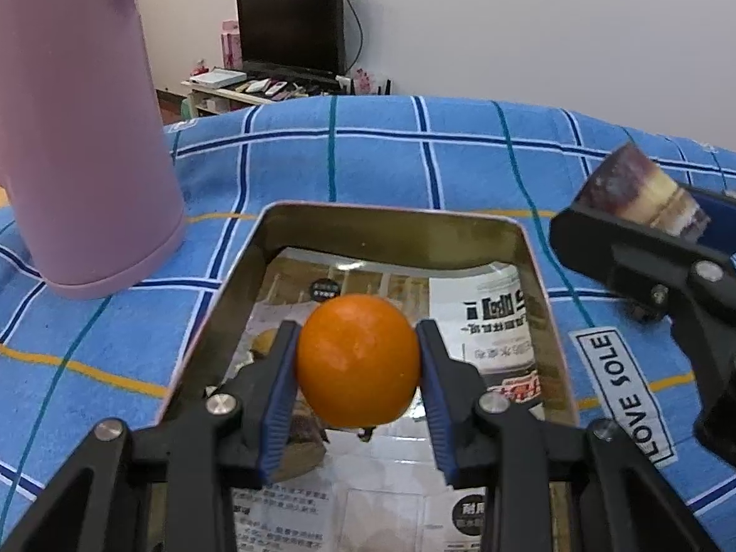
**If I put my fingers on the left side of the orange at x=356, y=353, from the camera's view, are they between the orange at x=356, y=353 and the pink kettle?**
yes

**If someone meant to list the pink kettle and the orange at x=356, y=353 from right to left but mistakenly went left to right, which would they name first, the pink kettle or the orange at x=356, y=353?**
the pink kettle

**Is the blue checked cloth at x=42, y=353 neither right of the centre nor in the exact middle of the photo?**
yes

**After mirroring the image top-to-bottom, is the blue checked cloth at x=42, y=353 on the right or left side?**
left

**If a background remover erased everything farther away than the nearer of the pink kettle and the orange at x=356, y=353, would the pink kettle be erased?**
yes

**A robot must accept the correct claim about distance to the camera. Which does it accept: the orange at x=356, y=353 is nearer or the pink kettle is nearer?**
the orange is nearer

